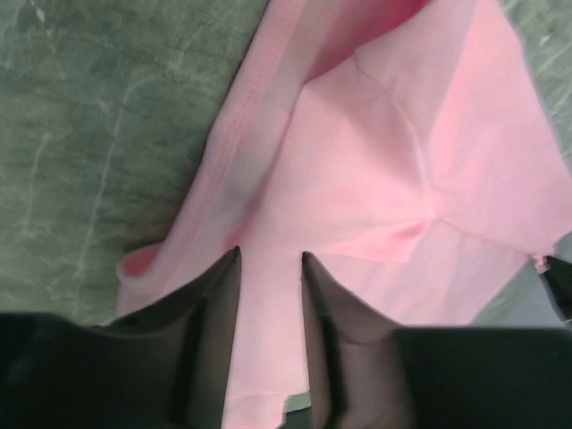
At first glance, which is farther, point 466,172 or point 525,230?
point 525,230

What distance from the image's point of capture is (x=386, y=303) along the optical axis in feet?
1.167

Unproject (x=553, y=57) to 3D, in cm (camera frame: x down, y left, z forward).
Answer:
(-11.8, -20.0, 25.7)

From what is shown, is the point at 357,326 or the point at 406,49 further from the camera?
the point at 406,49

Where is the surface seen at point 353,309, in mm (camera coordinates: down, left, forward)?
(23, -17, 85)

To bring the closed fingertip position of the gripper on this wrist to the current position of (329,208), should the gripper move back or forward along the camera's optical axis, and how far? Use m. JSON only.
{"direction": "forward", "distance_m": 0.064}

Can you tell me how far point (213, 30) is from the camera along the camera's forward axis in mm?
130

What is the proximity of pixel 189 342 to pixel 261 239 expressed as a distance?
138 millimetres

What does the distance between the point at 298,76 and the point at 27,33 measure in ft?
0.328

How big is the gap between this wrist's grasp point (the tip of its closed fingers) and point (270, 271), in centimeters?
8.0

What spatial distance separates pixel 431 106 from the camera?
205 mm

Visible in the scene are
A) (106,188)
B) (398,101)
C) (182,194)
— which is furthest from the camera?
(398,101)

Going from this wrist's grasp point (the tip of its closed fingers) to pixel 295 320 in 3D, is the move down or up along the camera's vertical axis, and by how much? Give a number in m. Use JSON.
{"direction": "down", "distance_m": 0.065}

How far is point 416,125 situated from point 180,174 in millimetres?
138

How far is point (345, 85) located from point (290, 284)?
0.139 meters

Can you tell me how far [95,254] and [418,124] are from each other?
186mm

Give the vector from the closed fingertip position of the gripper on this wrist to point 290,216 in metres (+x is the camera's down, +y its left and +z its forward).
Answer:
(-0.018, -0.009, 0.053)

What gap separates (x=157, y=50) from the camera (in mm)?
124

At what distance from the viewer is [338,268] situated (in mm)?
268

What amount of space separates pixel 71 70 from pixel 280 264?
155 mm

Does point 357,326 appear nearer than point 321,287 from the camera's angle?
Yes

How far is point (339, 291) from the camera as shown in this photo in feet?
0.322

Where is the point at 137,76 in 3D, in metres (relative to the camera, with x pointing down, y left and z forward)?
(-0.051, 0.053, 0.125)

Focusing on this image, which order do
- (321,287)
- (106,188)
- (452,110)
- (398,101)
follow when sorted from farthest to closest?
(452,110) → (398,101) → (106,188) → (321,287)

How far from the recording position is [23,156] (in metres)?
0.122

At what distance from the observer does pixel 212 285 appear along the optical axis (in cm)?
10.1

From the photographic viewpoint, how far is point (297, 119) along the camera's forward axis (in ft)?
0.556
